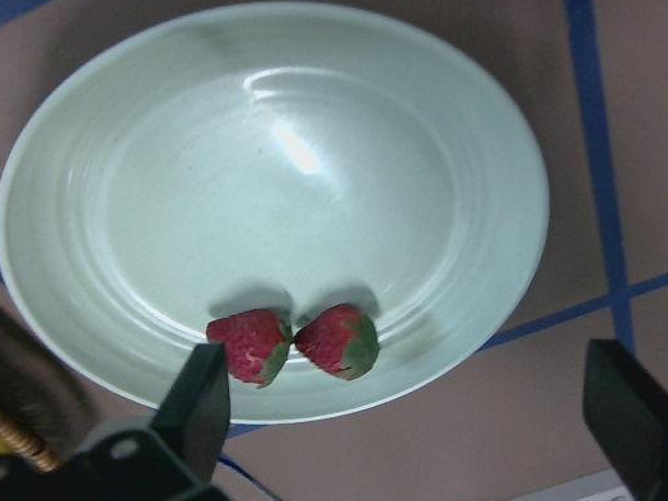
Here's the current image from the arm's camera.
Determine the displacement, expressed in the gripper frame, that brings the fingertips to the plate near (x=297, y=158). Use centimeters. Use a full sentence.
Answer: From the current fingertip position, the plate is reached by moving 3.6 centimeters left, 4.4 centimeters up and 6.4 centimeters forward.
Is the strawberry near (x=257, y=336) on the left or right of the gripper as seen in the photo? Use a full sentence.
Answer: In this image, the strawberry near (x=257, y=336) sits on the gripper's left.
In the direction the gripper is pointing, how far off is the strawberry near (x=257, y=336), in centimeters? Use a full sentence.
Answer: The fingertips would draw level with the strawberry near (x=257, y=336) after a forward move of 7.9 centimeters.
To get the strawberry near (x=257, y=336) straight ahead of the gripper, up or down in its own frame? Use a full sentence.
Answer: In gripper coordinates, the vertical direction toward the strawberry near (x=257, y=336) is down.
